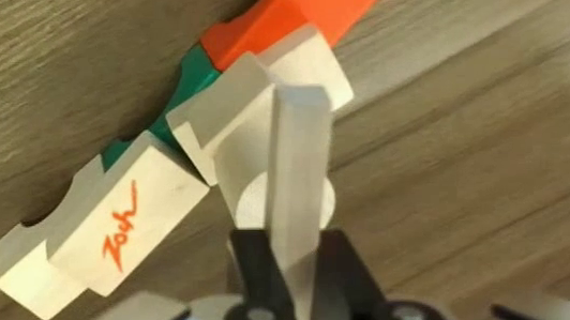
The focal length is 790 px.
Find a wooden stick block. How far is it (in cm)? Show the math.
Position in the image: (148, 193)
Edge pixels: (67, 274), (180, 157)
Size in pixels = √((180 − 67)² + (274 − 157)²) = 163 px
Actual size ≈ 6.2 cm
Depth = focal length × actual size / size in pixels = 790 × 6.2 / 163 = 30.0 cm
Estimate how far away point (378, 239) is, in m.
0.365
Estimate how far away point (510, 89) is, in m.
0.334
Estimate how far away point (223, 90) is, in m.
0.253
